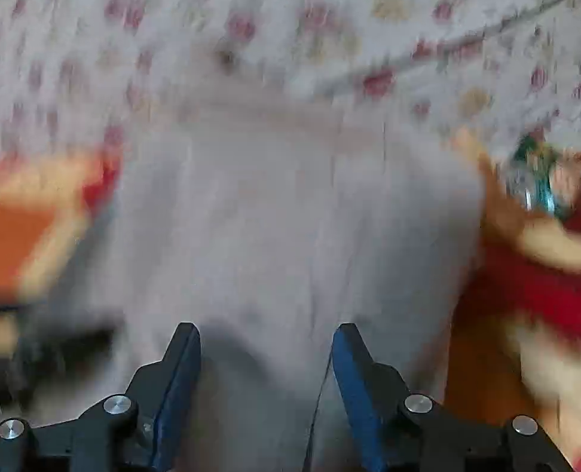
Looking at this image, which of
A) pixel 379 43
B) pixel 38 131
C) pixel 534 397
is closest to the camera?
pixel 534 397

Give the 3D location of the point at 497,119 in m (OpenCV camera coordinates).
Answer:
(0.170, -0.094, 0.257)

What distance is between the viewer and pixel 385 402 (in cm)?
8.1

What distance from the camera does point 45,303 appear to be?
0.185m

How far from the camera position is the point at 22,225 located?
31.1 centimetres

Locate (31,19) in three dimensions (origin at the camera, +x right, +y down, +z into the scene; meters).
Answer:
(-0.295, -0.258, 0.297)

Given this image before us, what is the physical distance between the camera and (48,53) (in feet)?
1.013

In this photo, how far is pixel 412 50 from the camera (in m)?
0.246

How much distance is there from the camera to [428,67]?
249mm

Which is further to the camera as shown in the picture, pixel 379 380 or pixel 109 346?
pixel 109 346

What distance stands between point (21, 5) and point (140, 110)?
0.246 meters

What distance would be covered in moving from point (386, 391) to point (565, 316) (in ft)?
0.527

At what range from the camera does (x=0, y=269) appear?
0.883ft

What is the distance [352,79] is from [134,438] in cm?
27.3

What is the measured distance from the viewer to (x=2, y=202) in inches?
13.96

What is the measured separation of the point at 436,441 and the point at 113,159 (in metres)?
0.375

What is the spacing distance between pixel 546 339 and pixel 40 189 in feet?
1.594

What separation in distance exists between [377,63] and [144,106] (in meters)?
0.209

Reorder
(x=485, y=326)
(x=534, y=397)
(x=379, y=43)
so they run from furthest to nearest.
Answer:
(x=379, y=43) → (x=485, y=326) → (x=534, y=397)

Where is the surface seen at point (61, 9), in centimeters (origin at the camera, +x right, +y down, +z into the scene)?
(-24.2, -25.0, 28.8)

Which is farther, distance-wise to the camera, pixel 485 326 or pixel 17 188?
pixel 17 188

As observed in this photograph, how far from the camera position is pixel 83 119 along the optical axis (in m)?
0.331

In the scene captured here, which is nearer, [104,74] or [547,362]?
[547,362]
